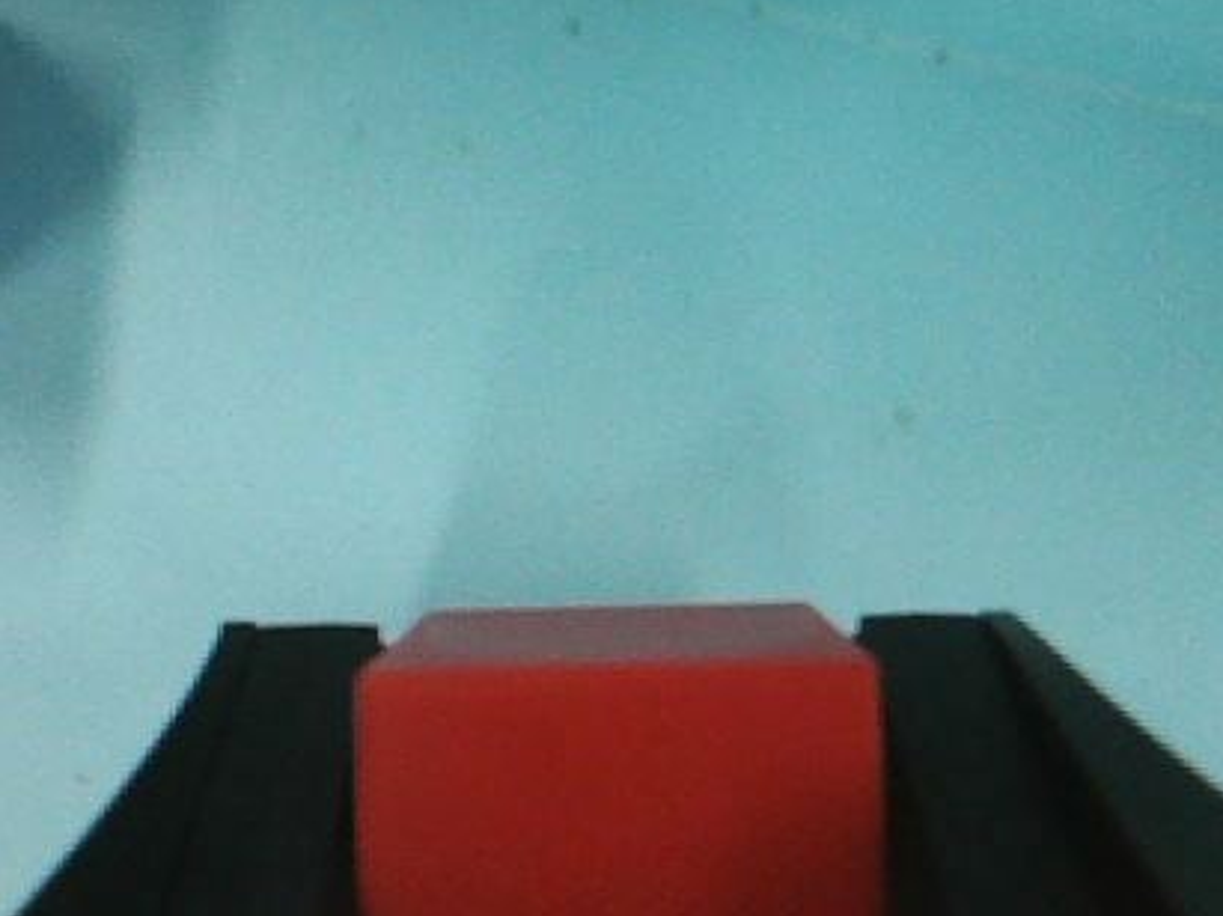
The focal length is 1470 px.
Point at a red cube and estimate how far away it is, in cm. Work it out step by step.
Location: (623, 801)
Edge pixels: (358, 844), (882, 844)
Size in pixels = 882 - 358 = 524 px
Real size ≈ 3.2 cm
Distance = focal length · real size / size in pixels = 1470 · 3.2 / 524 = 9.0 cm
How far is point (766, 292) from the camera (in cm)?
16.5
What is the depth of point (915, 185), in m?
0.17
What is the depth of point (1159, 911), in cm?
7.4
